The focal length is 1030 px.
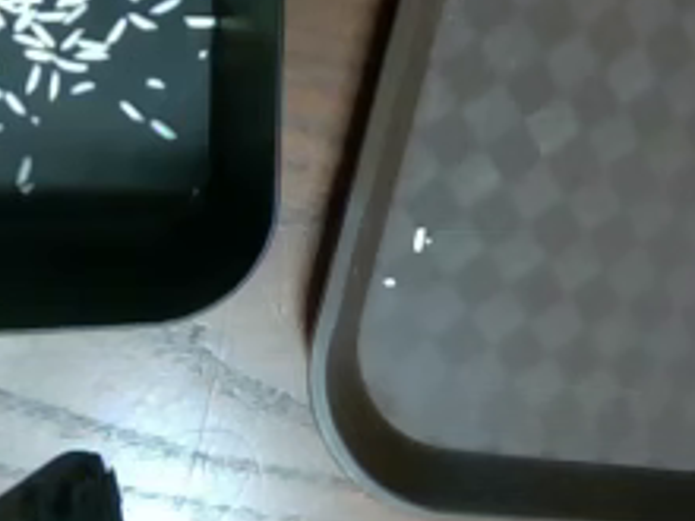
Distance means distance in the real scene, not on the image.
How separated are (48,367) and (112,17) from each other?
8.6cm

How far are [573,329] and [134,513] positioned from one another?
0.410 ft

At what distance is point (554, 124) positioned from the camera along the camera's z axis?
0.263 meters

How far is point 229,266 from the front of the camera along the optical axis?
224 mm

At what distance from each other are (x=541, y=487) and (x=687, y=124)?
11.0cm

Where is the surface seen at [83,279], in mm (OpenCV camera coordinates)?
(-56, 3, 231)

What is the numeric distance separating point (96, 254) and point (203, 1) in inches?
2.45

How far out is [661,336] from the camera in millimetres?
292

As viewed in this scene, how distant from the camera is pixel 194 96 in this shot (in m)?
0.240

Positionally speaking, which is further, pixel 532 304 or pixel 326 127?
pixel 532 304

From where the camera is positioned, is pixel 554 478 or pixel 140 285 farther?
pixel 554 478

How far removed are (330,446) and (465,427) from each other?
1.64 inches

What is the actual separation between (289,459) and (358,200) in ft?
0.250

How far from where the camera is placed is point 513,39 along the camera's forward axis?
25.3 centimetres

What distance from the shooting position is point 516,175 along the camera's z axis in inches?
10.46

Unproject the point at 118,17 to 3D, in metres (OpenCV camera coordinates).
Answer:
(-0.051, -0.055, 0.231)

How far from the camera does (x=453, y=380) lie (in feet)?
0.925

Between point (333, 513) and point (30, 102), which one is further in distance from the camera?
point (333, 513)

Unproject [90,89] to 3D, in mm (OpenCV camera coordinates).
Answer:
(-58, -39, 236)

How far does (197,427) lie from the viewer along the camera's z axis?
0.272 m

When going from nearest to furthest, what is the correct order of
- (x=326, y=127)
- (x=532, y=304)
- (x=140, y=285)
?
(x=140, y=285) < (x=326, y=127) < (x=532, y=304)

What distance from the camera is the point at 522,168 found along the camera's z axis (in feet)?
0.871

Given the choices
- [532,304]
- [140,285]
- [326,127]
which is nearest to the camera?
[140,285]
